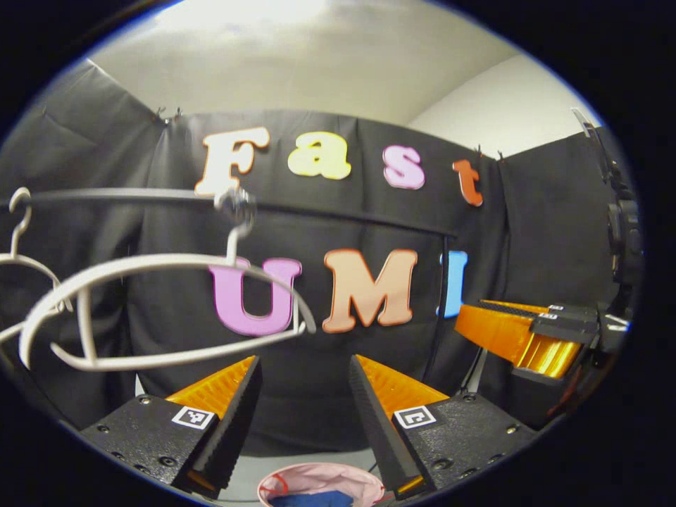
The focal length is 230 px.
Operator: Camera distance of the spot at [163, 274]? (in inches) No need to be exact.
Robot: 23
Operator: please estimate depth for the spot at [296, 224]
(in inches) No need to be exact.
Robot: 26
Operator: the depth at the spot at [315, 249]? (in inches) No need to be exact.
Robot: 26
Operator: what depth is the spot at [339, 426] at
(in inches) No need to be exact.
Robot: 25
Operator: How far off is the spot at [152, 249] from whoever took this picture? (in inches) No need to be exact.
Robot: 24
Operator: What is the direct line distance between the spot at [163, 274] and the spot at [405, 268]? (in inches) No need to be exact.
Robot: 33
